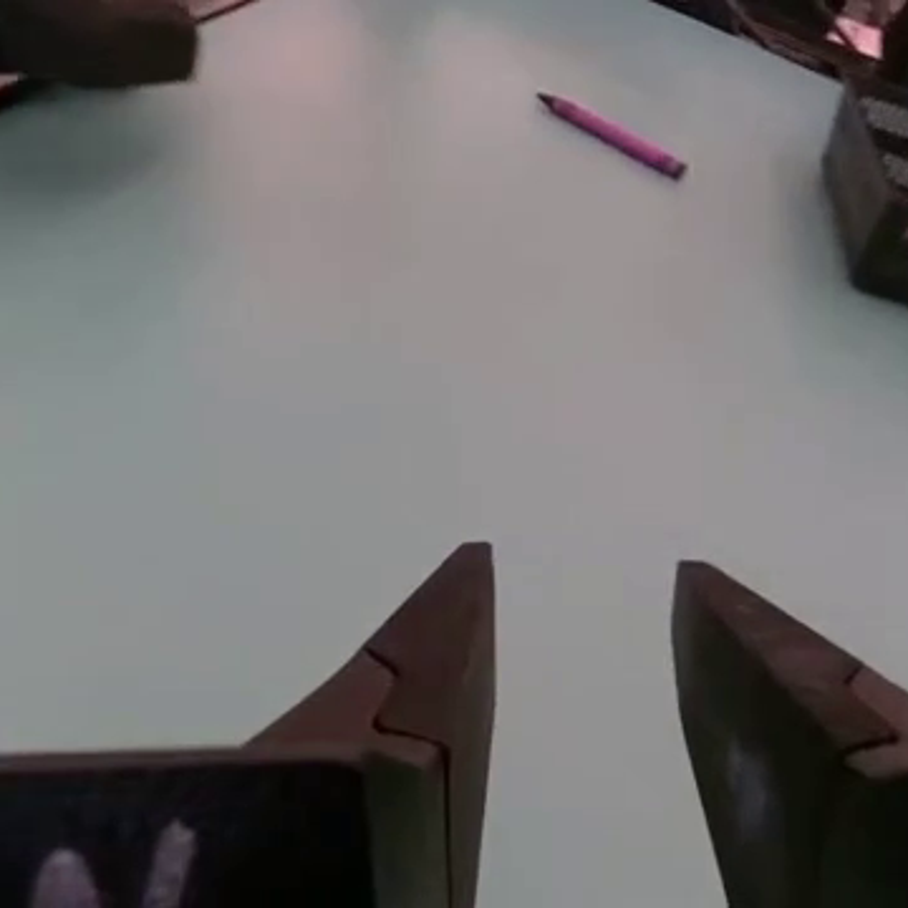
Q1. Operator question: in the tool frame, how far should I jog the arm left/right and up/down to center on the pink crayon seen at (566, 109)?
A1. right by 18 mm and up by 77 mm

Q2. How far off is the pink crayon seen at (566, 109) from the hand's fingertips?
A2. 381 mm

